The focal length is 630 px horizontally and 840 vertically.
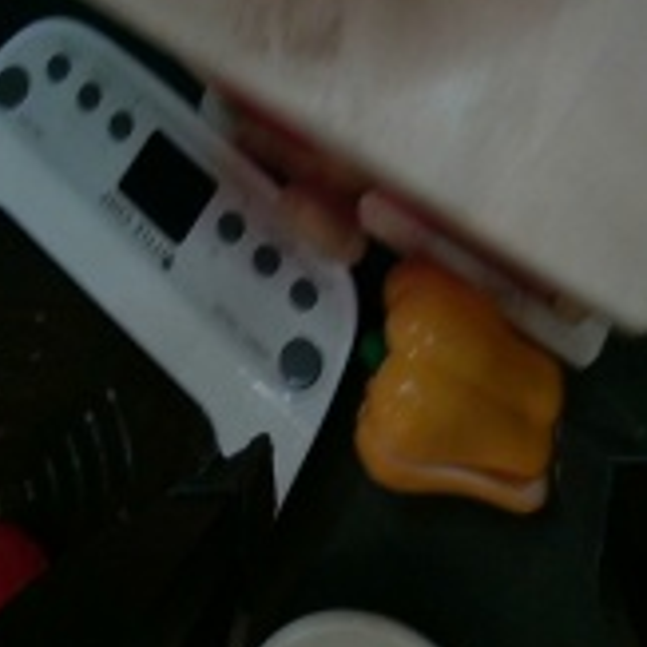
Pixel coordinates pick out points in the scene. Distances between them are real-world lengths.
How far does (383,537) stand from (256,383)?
0.058 meters

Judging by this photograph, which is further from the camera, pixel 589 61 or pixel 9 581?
pixel 9 581

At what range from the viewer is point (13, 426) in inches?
8.66

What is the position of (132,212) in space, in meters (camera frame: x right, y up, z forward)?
(-0.062, 0.027, 0.214)

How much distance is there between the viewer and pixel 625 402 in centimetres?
19.2

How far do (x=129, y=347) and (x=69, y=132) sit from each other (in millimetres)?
60

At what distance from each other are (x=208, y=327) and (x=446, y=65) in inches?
4.52

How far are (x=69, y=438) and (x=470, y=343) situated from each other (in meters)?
0.134

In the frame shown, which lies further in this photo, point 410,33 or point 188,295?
point 188,295

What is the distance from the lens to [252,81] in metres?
0.118

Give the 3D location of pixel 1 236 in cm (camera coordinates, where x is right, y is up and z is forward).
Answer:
(-11.0, 2.2, 22.7)

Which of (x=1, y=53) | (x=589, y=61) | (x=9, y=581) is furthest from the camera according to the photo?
(x=1, y=53)

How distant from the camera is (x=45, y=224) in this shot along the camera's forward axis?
0.220 metres

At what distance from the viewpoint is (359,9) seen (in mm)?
113

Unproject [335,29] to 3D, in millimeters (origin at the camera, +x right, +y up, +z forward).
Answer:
(2, 39, 114)

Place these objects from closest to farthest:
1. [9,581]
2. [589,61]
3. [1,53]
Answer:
[589,61]
[9,581]
[1,53]

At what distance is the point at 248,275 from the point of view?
0.668 ft

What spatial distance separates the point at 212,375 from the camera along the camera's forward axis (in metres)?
0.200

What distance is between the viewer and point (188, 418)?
0.201 m

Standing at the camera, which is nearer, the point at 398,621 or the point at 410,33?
the point at 410,33

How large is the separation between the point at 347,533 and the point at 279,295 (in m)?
0.065

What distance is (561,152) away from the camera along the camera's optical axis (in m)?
0.101

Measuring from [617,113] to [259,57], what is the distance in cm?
6.3
